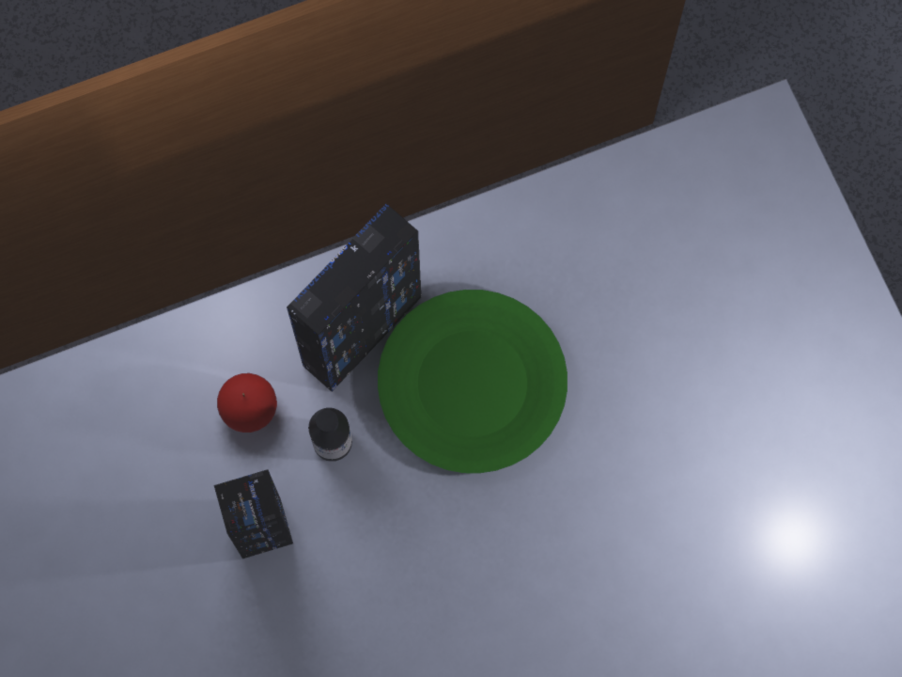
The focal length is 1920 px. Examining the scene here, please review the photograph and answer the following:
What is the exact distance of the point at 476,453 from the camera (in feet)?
8.828

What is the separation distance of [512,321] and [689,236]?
291mm

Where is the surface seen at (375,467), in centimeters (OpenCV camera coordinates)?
(-10.6, 18.2, 269.7)

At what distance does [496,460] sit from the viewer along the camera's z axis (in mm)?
2683

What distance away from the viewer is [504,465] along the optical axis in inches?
105.39

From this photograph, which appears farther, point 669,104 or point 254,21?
point 669,104

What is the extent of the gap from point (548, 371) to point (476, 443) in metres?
0.144

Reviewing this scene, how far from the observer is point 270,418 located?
105.16 inches

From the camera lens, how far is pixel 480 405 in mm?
2718

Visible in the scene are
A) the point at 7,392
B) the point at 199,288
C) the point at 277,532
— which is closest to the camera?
the point at 277,532

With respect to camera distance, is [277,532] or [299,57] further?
[299,57]

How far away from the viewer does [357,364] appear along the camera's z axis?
2736 mm

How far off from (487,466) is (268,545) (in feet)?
1.057

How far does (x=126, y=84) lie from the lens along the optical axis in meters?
2.736

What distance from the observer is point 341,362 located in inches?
104.36

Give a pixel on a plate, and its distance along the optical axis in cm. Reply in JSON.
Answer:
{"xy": [473, 381], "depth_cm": 272.8}

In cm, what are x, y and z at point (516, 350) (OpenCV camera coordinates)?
(9.3, 1.7, 274.0)

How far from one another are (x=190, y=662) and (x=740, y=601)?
76.0cm
